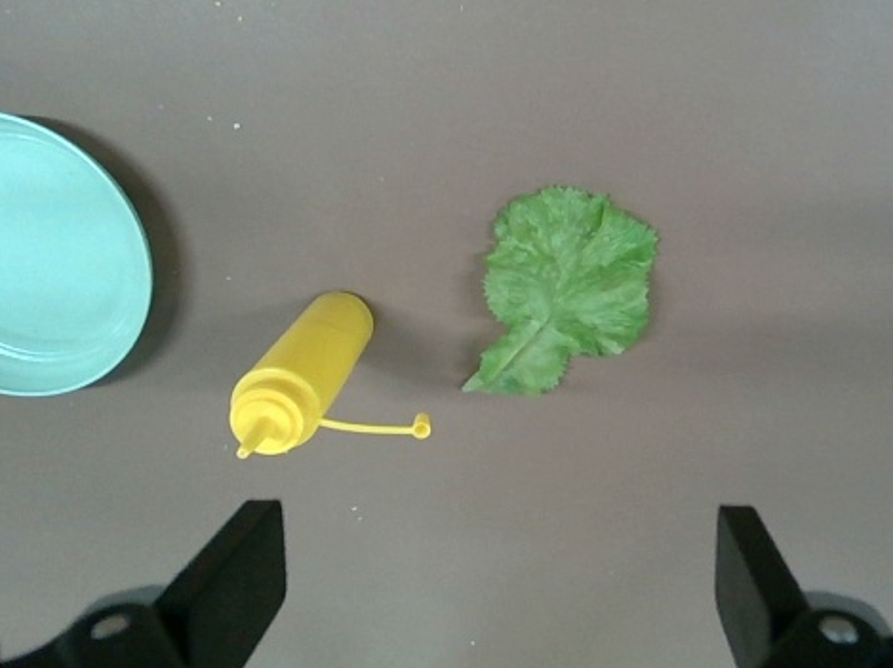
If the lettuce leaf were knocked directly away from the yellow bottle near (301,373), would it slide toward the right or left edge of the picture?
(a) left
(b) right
b
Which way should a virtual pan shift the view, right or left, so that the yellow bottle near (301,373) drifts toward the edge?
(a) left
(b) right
b
